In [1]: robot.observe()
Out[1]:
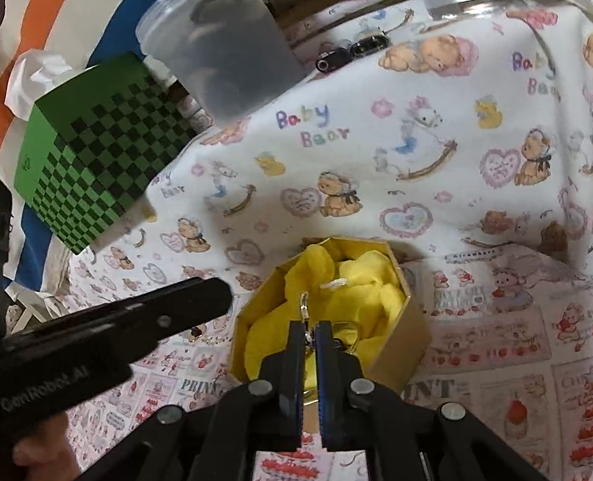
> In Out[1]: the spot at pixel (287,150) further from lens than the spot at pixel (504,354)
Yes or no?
yes
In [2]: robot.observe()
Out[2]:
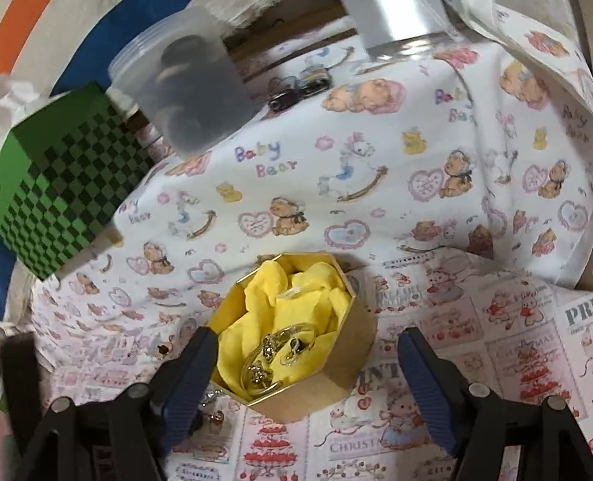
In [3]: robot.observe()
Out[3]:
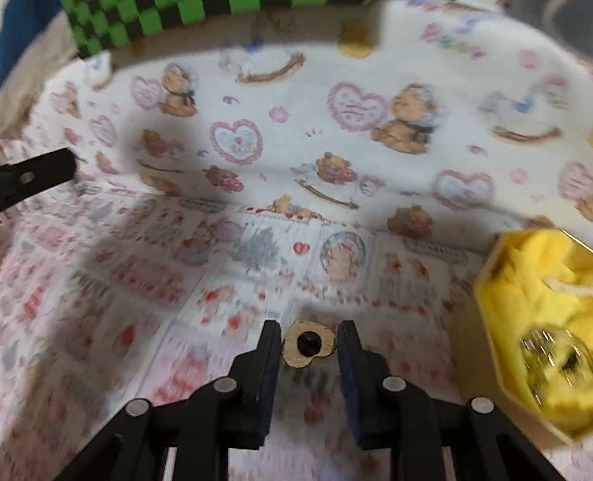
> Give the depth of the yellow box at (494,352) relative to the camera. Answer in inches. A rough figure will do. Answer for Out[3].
The depth is 4 inches.
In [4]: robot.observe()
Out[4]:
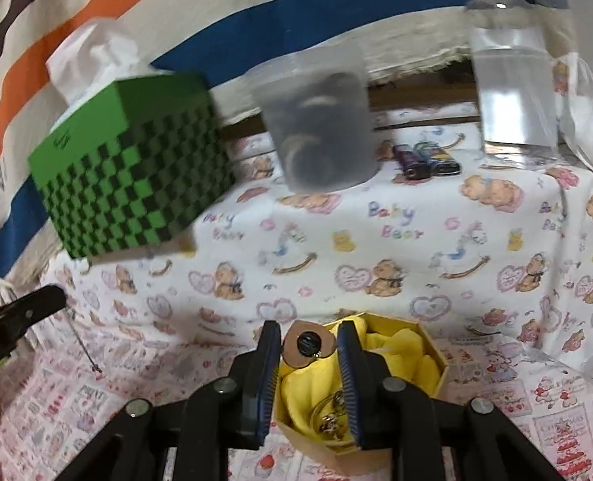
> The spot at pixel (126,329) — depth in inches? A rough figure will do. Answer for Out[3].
Approximately 6 inches.
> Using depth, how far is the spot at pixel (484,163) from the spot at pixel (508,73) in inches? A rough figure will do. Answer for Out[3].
The distance is about 2 inches.
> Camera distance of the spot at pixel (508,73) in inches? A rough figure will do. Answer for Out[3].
Around 3 inches.
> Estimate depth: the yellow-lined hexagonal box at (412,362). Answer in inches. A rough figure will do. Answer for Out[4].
I'd say 7 inches.
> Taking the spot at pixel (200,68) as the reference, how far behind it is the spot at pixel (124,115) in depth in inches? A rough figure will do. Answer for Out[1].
I'd say 2 inches.
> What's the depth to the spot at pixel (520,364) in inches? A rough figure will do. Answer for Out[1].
It's roughly 4 inches from the lens.
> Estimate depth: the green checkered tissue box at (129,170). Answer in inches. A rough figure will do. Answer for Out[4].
Roughly 7 inches from the viewpoint.
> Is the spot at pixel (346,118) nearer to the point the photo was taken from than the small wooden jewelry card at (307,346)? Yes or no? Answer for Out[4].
no
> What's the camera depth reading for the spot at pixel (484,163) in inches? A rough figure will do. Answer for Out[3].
Estimated at 5 inches.
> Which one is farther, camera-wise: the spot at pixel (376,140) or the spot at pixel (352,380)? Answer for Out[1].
The spot at pixel (376,140), I'd say.
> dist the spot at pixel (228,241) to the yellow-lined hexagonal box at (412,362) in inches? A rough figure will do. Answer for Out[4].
7 inches
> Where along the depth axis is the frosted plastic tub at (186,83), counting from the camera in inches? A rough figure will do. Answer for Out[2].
It's roughly 7 inches from the lens.
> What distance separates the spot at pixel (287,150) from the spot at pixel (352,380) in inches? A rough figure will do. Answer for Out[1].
About 5 inches, straight-line.
